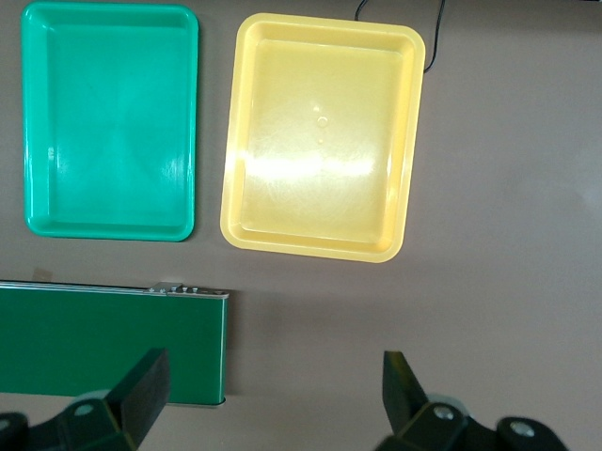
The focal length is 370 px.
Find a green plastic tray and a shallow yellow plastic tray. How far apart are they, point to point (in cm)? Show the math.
Green plastic tray: at (109, 68), depth ~ 54.0 cm
Shallow yellow plastic tray: at (326, 88), depth ~ 53.6 cm
Difference in the image plane ~ 32.7 cm
Depth difference = 54.0 - 53.6 = 0.4 cm
Distance = sqrt(difference in the image plane**2 + depth difference**2) = sqrt(32.7**2 + 0.4**2) = 32.7 cm
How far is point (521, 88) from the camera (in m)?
0.53
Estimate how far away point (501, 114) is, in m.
0.53
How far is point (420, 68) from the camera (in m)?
0.50
